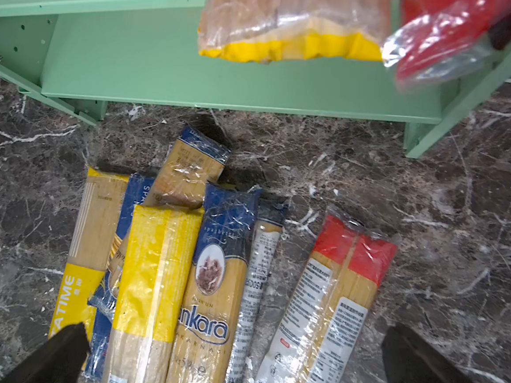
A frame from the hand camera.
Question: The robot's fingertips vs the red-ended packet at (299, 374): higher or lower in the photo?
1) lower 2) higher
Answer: 2

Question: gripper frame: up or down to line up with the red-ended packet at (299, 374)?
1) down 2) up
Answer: 1

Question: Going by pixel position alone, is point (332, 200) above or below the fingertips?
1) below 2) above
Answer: 2

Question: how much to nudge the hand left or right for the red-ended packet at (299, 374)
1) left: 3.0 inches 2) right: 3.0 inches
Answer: 2

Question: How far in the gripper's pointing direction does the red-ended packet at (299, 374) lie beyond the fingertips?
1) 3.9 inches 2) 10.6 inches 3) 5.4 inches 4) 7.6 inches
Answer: 3

